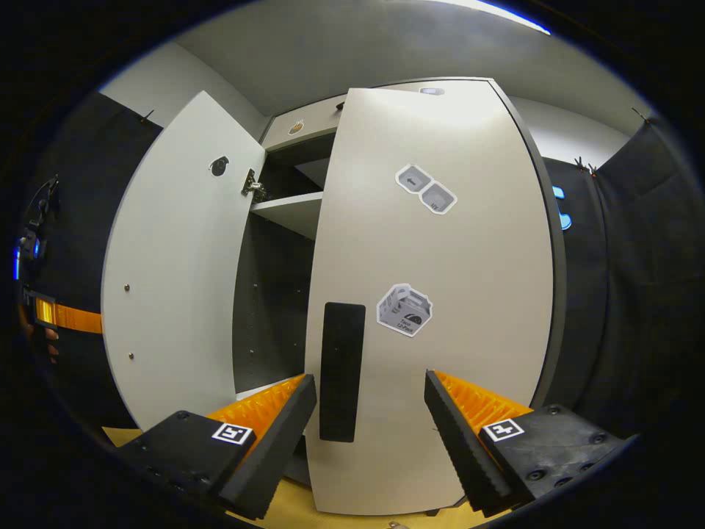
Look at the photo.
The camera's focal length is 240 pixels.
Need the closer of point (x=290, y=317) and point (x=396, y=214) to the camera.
Point (x=396, y=214).

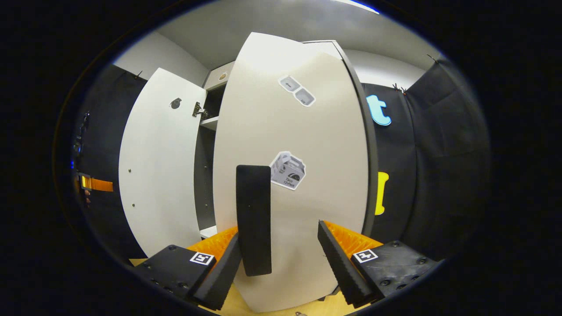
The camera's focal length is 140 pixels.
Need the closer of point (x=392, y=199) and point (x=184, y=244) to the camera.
Point (x=184, y=244).

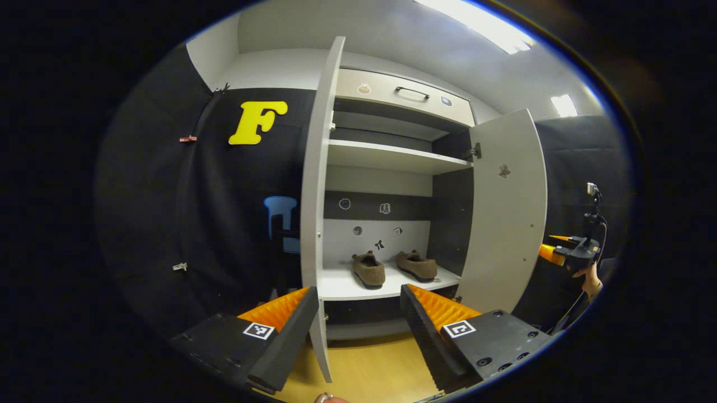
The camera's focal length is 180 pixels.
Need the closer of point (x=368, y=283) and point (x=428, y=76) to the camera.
Point (x=368, y=283).

